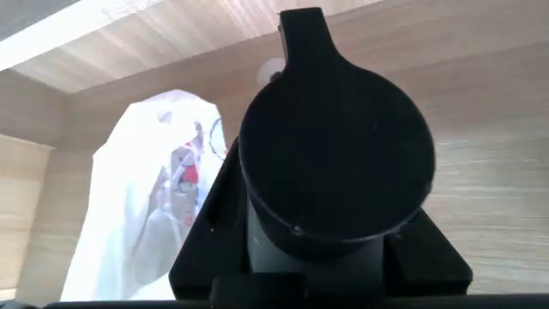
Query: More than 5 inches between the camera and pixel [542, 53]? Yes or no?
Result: yes
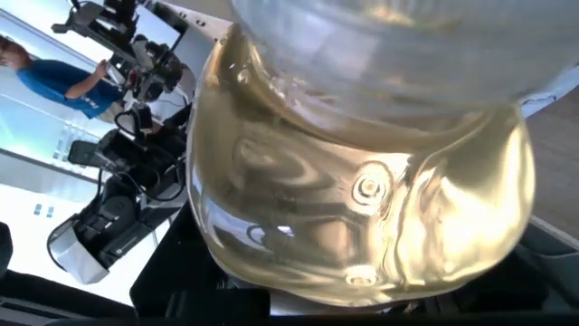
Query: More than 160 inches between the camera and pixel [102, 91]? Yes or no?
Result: no
